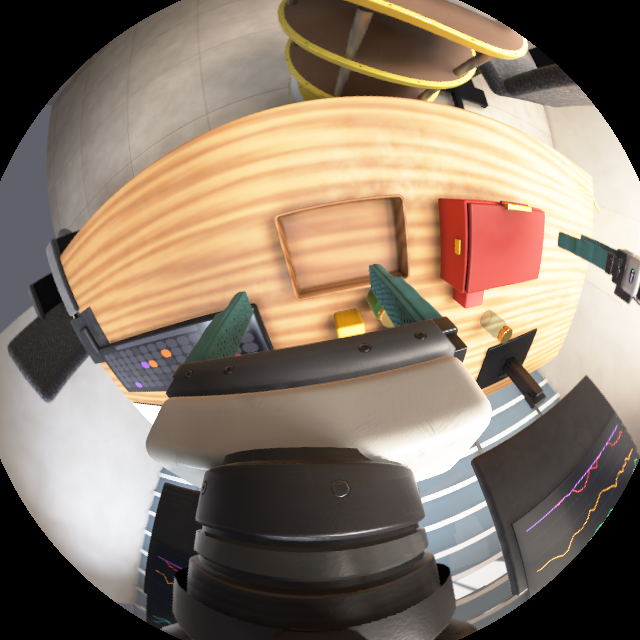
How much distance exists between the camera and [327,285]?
0.407 m

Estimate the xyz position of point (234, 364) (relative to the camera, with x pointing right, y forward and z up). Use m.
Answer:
(-0.033, 0.075, -0.017)

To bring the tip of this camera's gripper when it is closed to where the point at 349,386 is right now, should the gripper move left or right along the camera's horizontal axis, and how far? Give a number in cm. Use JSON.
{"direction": "right", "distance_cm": 1.9}

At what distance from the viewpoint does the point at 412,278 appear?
0.420 meters

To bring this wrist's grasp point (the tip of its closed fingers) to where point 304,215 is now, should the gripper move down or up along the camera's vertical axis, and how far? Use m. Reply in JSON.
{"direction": "up", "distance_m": 0.160}

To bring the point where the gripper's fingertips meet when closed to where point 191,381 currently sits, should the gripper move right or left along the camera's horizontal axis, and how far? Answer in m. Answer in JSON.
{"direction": "left", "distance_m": 0.040}

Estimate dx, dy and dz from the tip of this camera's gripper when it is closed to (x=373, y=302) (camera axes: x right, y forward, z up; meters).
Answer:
(0.113, 0.208, 0.006)

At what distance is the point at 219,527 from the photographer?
22mm

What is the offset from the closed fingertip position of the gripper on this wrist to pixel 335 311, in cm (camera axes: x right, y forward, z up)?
(4.4, 26.9, -0.9)

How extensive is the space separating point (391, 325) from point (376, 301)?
0.053 meters

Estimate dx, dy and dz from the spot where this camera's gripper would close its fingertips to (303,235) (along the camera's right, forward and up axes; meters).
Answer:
(-0.020, 0.180, 0.128)

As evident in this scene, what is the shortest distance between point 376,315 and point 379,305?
0.075ft

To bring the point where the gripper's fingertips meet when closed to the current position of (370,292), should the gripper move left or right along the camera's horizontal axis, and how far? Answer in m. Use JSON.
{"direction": "right", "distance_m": 0.114}

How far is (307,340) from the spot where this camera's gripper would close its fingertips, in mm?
314

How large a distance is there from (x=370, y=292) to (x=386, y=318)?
7.9 centimetres

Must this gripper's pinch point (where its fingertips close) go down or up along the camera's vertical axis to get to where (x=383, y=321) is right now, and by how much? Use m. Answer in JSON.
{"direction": "down", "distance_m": 0.030}

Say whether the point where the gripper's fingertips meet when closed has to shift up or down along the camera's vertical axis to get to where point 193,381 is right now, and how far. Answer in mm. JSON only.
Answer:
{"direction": "down", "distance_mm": 51}

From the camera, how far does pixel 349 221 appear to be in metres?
0.353

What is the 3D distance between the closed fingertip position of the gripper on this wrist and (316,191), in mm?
247

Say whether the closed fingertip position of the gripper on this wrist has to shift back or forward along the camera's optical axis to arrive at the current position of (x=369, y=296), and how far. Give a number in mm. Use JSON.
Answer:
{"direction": "forward", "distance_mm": 234}
